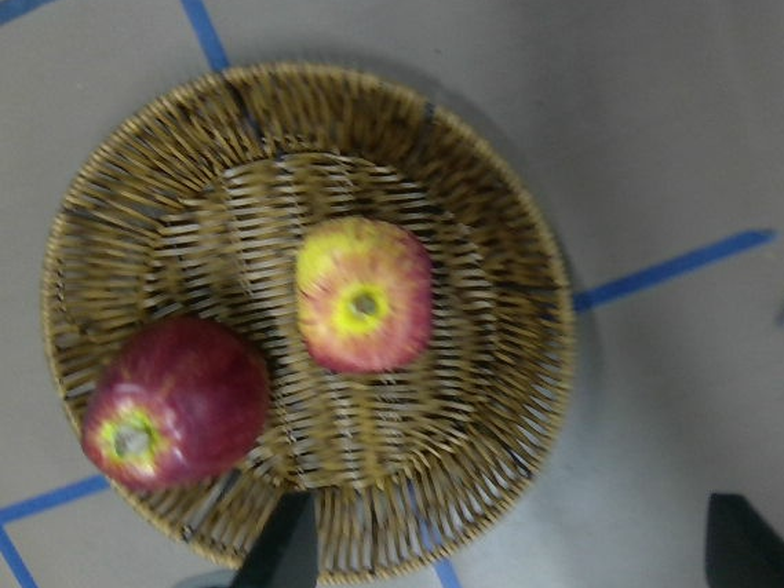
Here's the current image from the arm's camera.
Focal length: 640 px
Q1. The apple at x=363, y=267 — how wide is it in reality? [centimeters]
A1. Looks like 5.6 centimeters.

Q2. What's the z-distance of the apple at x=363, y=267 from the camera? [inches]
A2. I'd say 10.3 inches.

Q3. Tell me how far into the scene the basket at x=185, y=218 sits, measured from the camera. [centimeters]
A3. Looks like 30.7 centimeters.

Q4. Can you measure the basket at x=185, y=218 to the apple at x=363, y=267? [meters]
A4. Close to 0.105 meters.

